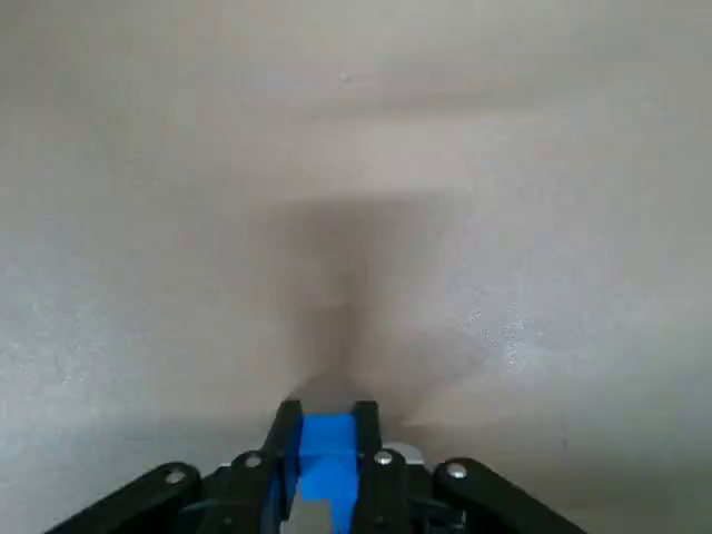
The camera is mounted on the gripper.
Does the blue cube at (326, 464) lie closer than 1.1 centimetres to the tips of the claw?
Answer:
nope
